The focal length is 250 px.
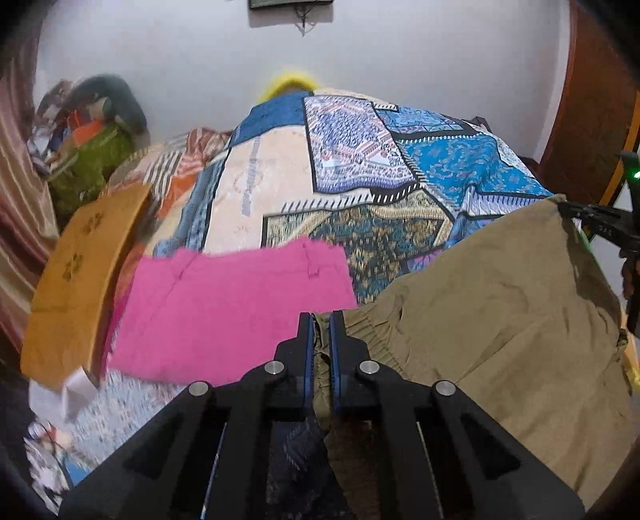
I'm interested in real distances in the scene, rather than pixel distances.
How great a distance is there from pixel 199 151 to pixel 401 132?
23.56 inches

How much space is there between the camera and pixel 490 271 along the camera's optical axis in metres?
0.149

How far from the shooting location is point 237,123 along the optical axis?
1192 mm

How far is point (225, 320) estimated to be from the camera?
210 mm

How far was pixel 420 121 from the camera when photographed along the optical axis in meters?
0.486

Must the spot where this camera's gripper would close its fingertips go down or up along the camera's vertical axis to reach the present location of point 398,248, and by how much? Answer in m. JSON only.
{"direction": "up", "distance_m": 0.046}

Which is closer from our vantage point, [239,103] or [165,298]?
[165,298]

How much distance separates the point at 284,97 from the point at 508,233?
0.595m

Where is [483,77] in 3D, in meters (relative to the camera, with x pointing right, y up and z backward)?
(1.064, 1.181, -1.009)

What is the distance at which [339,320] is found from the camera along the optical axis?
0.105 metres

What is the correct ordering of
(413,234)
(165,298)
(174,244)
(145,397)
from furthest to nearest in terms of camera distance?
1. (174,244)
2. (413,234)
3. (165,298)
4. (145,397)

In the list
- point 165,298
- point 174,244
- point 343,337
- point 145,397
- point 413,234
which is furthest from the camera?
point 174,244

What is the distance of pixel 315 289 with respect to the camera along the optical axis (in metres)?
0.230

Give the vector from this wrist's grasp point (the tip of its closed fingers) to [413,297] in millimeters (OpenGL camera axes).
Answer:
(58, 10, -15)

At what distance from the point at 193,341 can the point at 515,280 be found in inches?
10.75

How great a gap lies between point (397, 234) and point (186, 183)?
1.960 feet

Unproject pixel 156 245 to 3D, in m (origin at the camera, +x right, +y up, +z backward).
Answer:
(-0.258, 0.020, -0.322)

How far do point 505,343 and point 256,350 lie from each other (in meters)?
0.187

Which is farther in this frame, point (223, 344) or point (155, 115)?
point (155, 115)

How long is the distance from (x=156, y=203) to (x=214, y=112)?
88.2 centimetres

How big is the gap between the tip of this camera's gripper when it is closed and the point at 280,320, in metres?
0.090

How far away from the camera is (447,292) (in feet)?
0.471

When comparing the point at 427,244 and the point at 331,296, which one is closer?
the point at 331,296

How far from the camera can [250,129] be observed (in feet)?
1.636

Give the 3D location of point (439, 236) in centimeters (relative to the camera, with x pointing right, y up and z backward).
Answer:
(12.8, 2.4, -24.4)

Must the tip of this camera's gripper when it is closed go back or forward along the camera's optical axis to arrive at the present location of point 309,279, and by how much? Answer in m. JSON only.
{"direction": "forward", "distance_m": 0.108}

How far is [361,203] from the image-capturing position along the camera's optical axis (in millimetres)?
342
